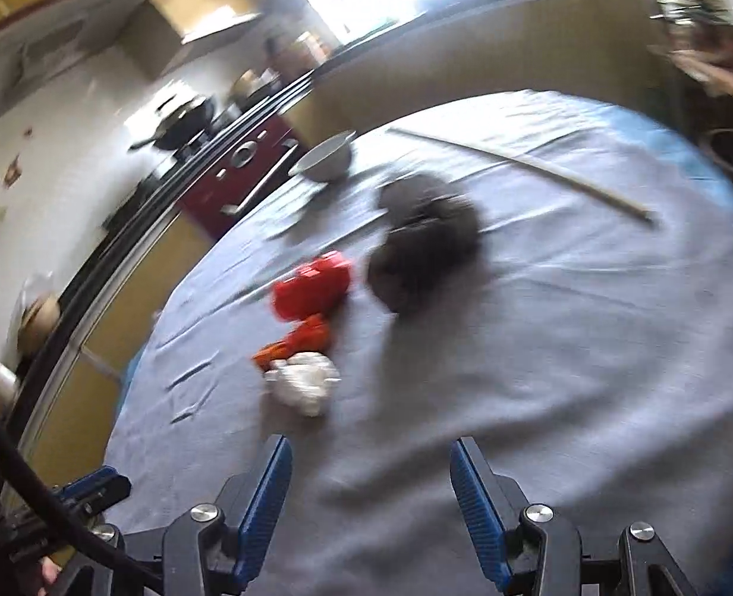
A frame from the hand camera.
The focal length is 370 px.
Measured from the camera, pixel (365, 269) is 10.6 in away.
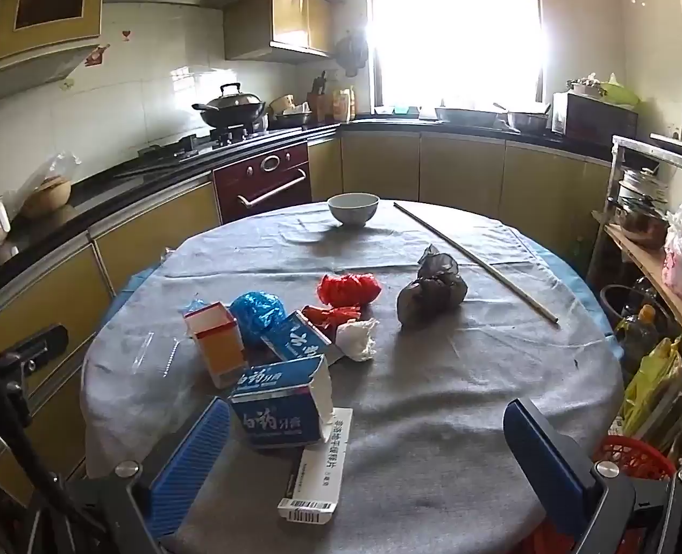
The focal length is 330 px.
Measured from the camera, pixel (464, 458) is 9.7 in away.
